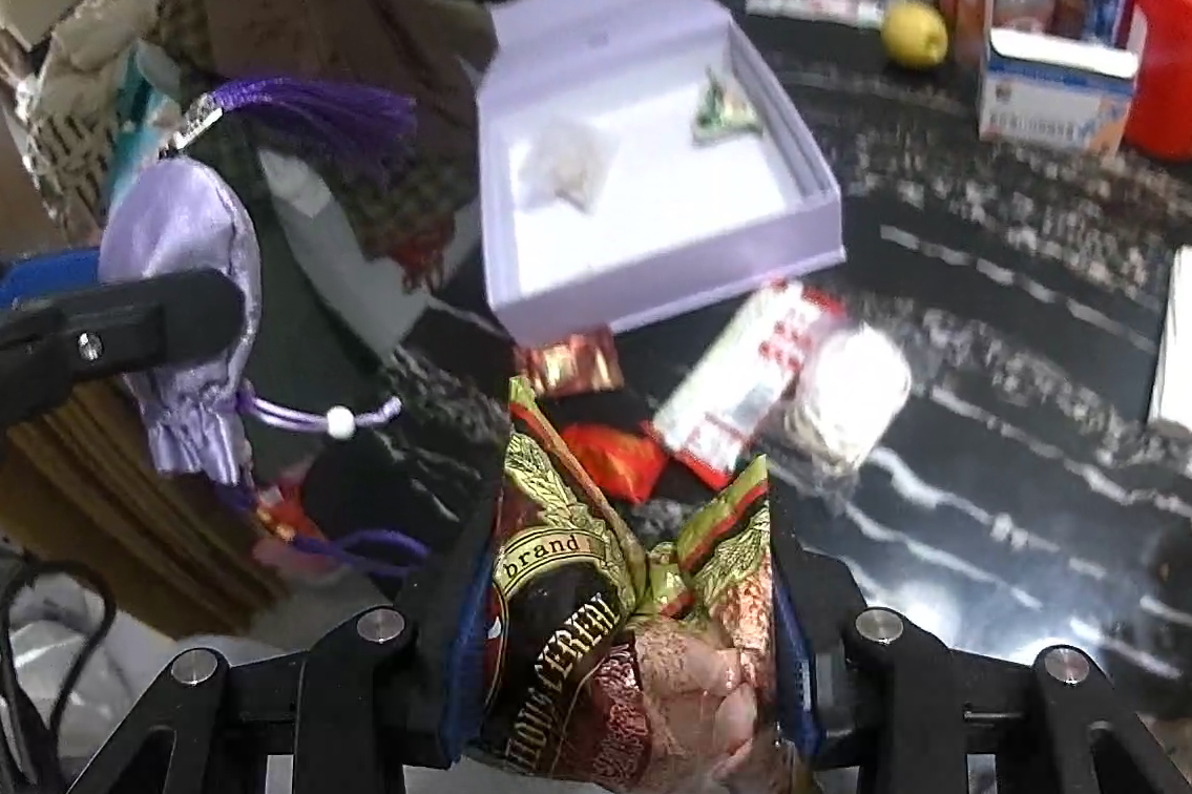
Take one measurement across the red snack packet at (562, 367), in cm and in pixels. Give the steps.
Physical span ~ 6.0 cm
Edges: (522, 377), (617, 356)
Span in pixels = sqrt((617 - 522)**2 + (377 - 356)**2) = 97 px
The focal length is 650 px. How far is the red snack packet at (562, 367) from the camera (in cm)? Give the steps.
Depth = focal length * physical span / span in pixels = 650 * 6.0 / 97 = 40.2 cm
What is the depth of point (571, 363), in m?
0.40
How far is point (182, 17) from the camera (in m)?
0.67
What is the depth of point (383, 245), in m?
0.92
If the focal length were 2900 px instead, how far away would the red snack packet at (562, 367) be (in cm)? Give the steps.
Depth = focal length * physical span / span in pixels = 2900 * 6.0 / 97 = 179.4 cm
